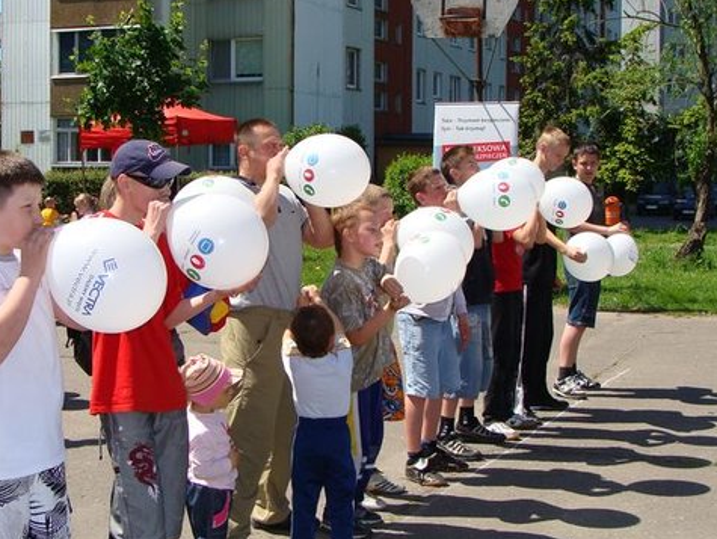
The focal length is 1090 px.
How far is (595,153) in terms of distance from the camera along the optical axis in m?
8.83

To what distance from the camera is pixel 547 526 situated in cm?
586

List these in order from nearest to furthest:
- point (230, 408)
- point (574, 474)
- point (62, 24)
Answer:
point (230, 408), point (574, 474), point (62, 24)

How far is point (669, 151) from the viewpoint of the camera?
36.5m

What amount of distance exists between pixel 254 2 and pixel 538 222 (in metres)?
27.6

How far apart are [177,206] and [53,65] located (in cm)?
3162

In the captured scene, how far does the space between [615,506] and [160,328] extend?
10.6 ft

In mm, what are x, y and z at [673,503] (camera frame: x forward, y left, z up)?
(6265, -1772, -1316)

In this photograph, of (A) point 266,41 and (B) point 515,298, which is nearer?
(B) point 515,298

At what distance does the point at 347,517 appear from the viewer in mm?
4910

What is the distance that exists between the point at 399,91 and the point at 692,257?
77.2ft

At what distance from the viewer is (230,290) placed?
170 inches

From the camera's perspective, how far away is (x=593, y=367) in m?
10.7

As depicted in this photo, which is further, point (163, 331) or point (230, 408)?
point (230, 408)

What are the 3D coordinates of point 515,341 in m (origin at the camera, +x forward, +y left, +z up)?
(7.99, -1.14, -0.52)

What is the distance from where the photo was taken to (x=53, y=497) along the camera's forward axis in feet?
11.9

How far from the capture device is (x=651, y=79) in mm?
23644

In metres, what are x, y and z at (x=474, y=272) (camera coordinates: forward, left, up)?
(7.26, -0.77, -0.02)

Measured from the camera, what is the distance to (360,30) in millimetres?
39055

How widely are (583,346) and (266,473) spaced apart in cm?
682

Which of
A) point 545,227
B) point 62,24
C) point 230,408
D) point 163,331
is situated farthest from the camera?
point 62,24

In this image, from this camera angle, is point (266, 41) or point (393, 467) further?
point (266, 41)

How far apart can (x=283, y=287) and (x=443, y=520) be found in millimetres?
1638
